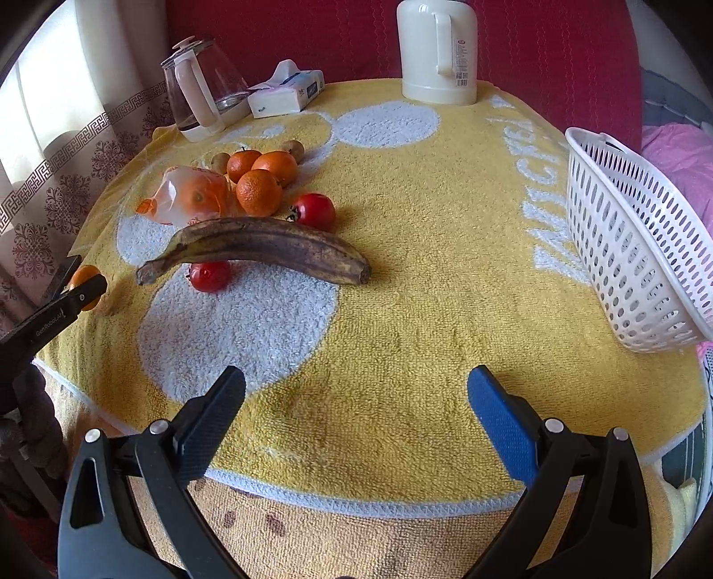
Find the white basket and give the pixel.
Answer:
[633, 250]

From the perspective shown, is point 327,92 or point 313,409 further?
point 327,92

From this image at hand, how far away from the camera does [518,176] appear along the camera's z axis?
0.202m

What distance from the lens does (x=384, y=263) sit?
165 mm

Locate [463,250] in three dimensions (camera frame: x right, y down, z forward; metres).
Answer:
(0.070, -0.026, 0.162)

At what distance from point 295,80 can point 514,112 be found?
0.348m

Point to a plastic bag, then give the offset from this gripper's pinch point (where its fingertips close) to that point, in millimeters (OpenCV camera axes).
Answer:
(192, 198), offset (-128, -110, 52)

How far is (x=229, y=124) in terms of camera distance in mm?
376

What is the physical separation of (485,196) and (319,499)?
0.227m

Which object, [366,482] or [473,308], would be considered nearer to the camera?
[366,482]

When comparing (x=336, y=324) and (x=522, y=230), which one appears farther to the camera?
(x=522, y=230)

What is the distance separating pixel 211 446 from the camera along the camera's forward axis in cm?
7.1

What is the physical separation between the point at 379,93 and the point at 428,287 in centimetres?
39.5

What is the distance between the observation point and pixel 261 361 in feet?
0.454

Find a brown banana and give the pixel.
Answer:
(263, 245)

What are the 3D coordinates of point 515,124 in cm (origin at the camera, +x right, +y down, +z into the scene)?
(22.1, -22.8, 27.1)

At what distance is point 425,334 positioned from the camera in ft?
0.444

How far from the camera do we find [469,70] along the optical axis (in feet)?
0.915

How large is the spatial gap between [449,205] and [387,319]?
105mm

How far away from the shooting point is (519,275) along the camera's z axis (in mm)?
146
